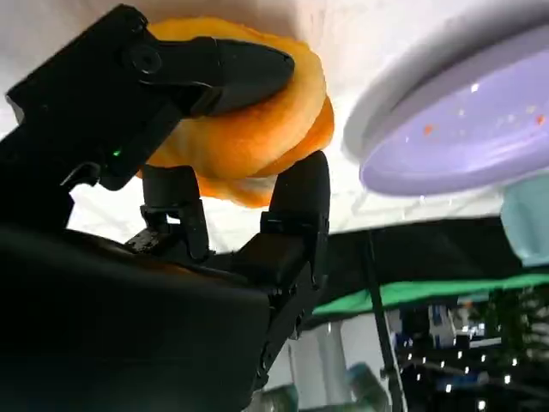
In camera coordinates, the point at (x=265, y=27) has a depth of 131 millimetres.
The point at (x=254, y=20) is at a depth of 127 millimetres.
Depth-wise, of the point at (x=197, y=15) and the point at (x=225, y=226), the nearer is the point at (x=197, y=15).
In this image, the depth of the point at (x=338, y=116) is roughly 205 millimetres.
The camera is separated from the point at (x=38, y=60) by 129 millimetres.
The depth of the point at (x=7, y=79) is 136 millimetres.
